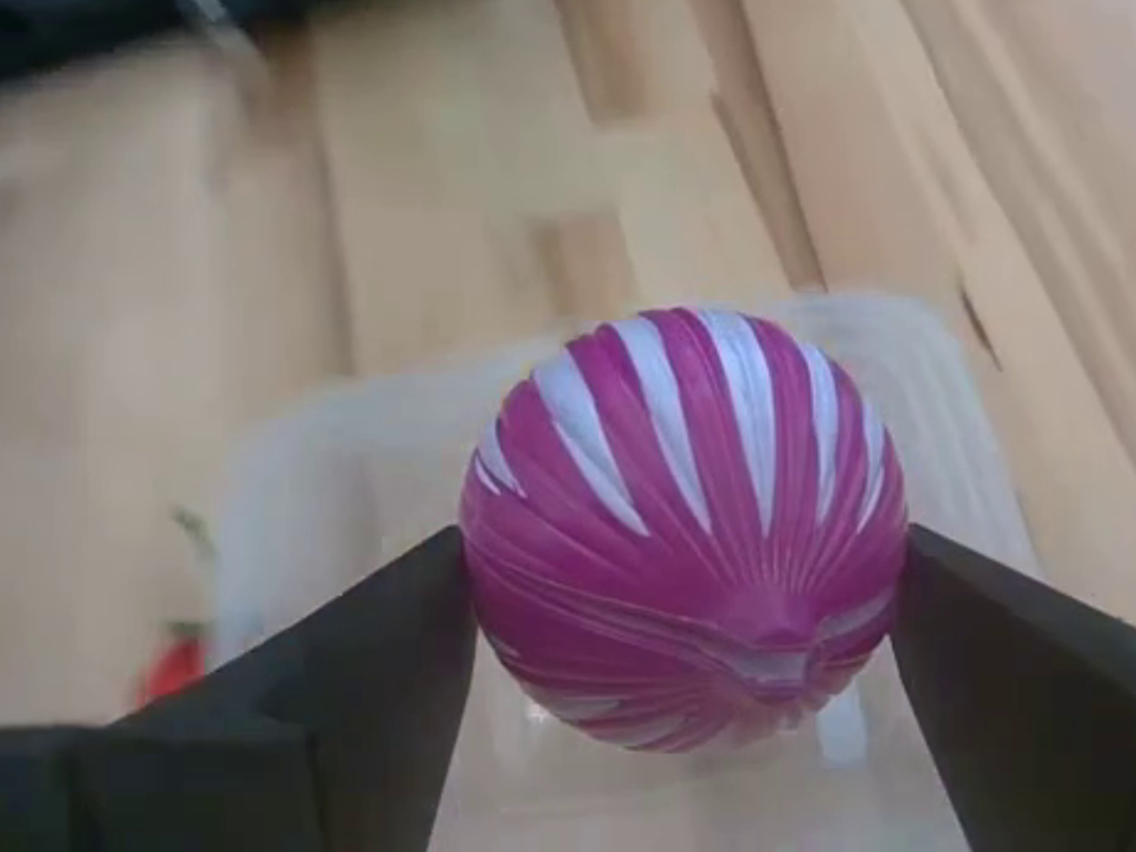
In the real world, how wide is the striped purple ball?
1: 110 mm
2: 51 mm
2
